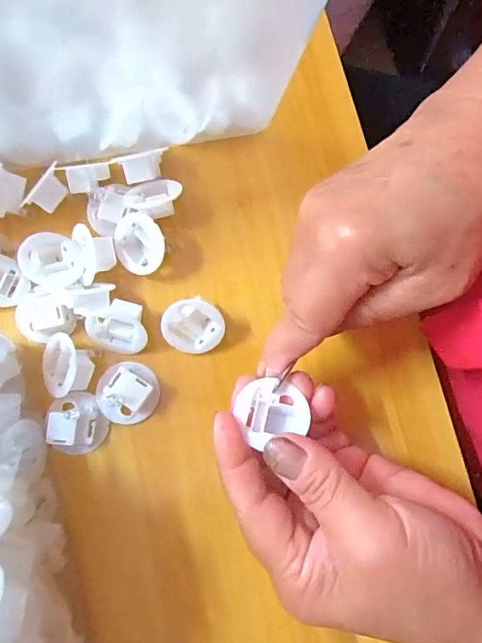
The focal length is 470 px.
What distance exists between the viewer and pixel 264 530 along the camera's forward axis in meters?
0.188

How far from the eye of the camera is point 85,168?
0.854ft

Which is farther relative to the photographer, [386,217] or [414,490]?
[414,490]

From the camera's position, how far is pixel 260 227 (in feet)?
0.936

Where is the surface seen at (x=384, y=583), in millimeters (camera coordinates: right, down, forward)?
(52, 94, 169)

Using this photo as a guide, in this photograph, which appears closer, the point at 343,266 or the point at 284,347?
the point at 343,266

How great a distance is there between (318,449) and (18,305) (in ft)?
0.574

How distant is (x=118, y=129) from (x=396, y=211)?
17.8cm

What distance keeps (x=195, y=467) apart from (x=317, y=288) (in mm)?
131

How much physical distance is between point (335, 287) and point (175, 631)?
195 mm

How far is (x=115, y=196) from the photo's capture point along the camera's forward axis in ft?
0.876

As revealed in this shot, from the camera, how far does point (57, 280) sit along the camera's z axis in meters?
0.259

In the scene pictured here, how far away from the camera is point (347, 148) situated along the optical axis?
0.297 metres

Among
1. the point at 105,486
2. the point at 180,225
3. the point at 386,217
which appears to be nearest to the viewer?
the point at 386,217

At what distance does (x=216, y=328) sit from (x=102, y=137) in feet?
0.425

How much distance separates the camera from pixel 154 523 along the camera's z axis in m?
0.252

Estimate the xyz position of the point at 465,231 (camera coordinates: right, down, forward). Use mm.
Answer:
(80, -32, 168)

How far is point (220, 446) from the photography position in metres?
0.194

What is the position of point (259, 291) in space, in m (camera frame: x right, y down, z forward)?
(0.011, -0.018, 0.275)

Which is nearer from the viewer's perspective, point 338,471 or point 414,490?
point 338,471

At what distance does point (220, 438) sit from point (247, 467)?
1.6 cm

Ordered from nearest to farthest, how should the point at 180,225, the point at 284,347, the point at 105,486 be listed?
the point at 284,347
the point at 105,486
the point at 180,225

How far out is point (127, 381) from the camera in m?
0.247
